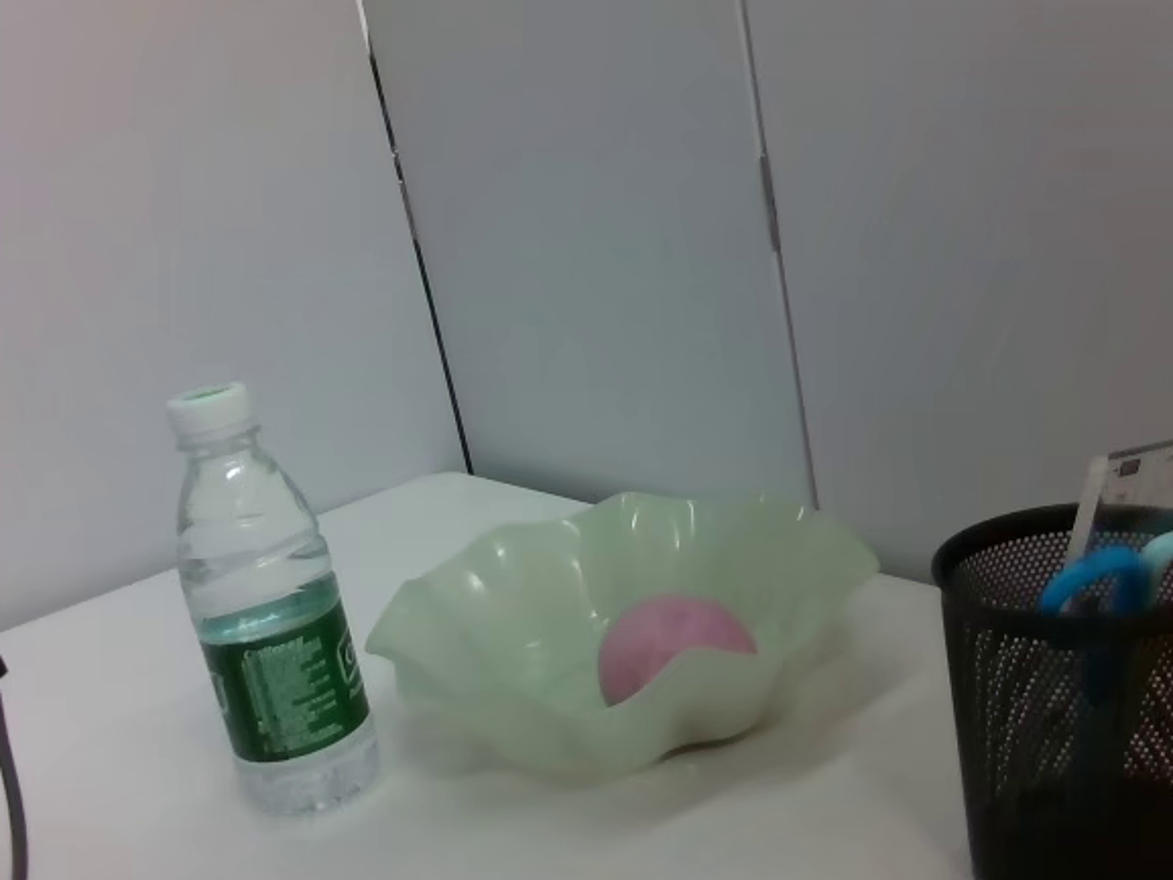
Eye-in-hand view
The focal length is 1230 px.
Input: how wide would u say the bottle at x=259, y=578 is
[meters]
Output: 0.057
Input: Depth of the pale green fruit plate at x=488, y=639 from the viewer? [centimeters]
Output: 58.5
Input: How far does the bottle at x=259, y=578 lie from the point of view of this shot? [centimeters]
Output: 48.4
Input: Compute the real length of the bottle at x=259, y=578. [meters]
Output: 0.177
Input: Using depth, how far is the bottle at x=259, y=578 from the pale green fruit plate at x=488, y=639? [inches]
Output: 5.4
